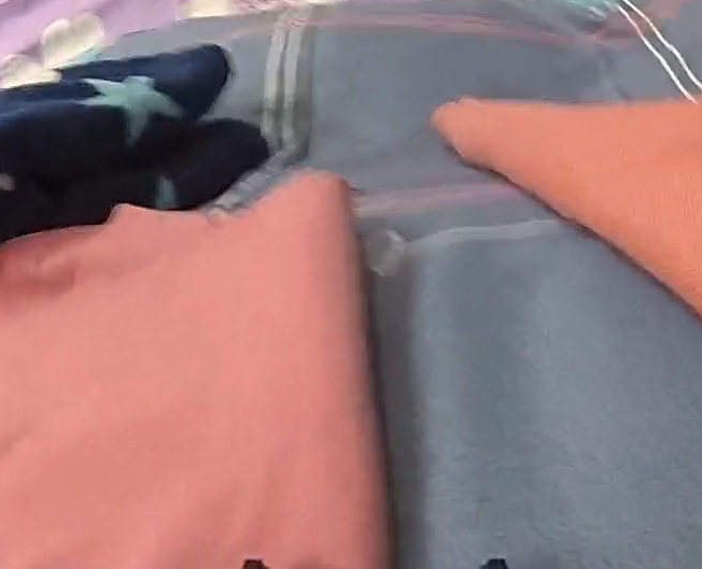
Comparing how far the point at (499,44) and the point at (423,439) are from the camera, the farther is the point at (499,44).
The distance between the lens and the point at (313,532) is 13.3cm.
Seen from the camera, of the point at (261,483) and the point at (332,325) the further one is the point at (332,325).
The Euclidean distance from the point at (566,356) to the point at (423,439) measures 4.5cm.
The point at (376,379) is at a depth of 17.4cm.
